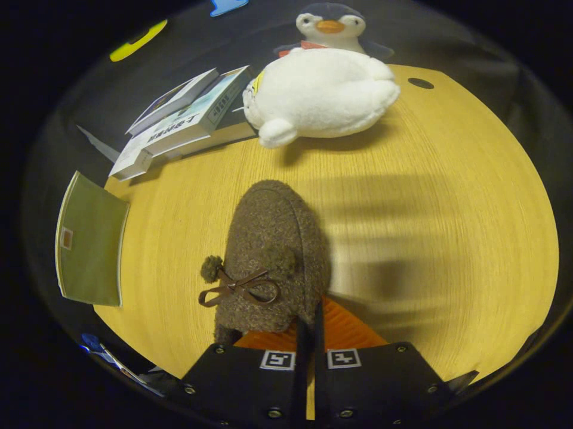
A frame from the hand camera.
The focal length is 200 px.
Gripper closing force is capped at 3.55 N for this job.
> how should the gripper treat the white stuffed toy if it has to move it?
Gentle, wide grip around the body
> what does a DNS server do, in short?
Turns domain names into IP addresses
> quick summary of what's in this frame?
A gripper is at a brown fuzzy shoe with a bow on a wooden table, with plush toys, books and a green item around it.
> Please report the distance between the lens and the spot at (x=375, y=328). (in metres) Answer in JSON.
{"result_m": 0.131}
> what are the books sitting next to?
The books are next to the white plush toy.
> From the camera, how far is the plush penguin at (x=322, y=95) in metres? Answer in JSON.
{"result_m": 0.148}
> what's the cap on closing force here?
3.55 N
